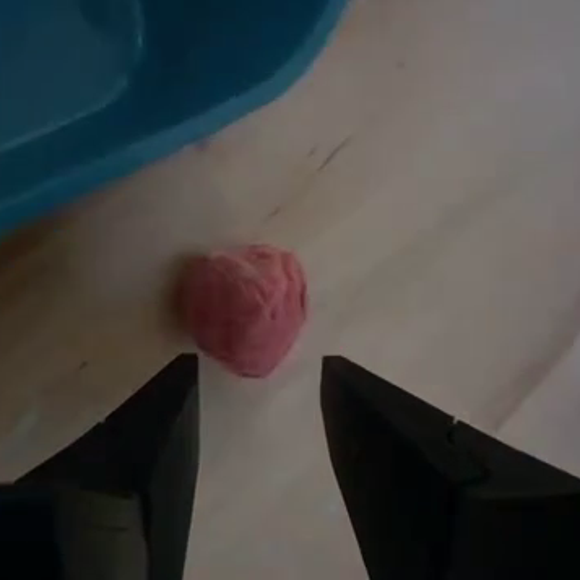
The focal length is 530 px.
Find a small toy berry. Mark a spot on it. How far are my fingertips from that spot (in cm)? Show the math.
Where the fingertips would meet: at (262, 384), depth: about 11.0 cm
Small toy berry: at (247, 307), depth: about 11.2 cm
Forward = object depth - fingertip depth = 11.2 - 11.0 = 0.2 cm
Right of the fingertips: about -0.3 cm
Down from the fingertips: about -1.6 cm
Total distance = sqrt(forward^2 + right^2 + down^2) = sqrt(0.2^2 + (-0.3)^2 + (-1.6)^2) = 1.6 cm
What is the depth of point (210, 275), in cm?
11.9
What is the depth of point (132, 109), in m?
0.10
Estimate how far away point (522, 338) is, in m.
0.17
